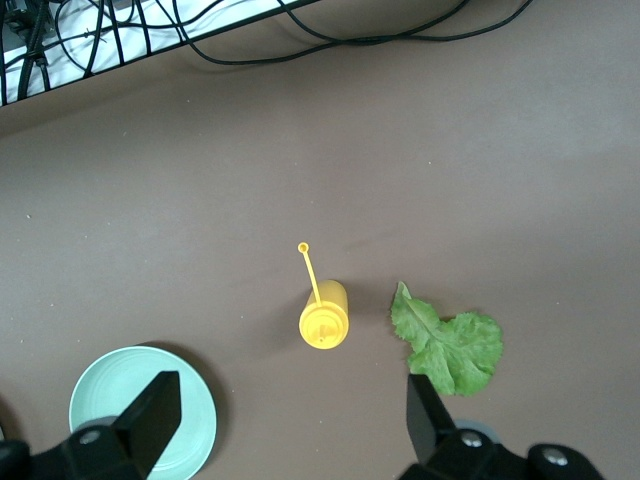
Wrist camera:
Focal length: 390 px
Query: Depth of the spot at (185, 128) from the viewer?
A. 51 cm
B. 99 cm
C. 26 cm
D. 14 cm
Result: A
Query: in the picture how much farther away the green lettuce leaf at pixel (450, 346) is than the yellow squeeze bottle at pixel (323, 318)
A. 13 cm
B. 21 cm
Result: A
Query: I need to know: is the mint green plate at pixel (194, 426) nearer the camera than the spot at (413, 389) is?
A. Yes
B. No
Result: B
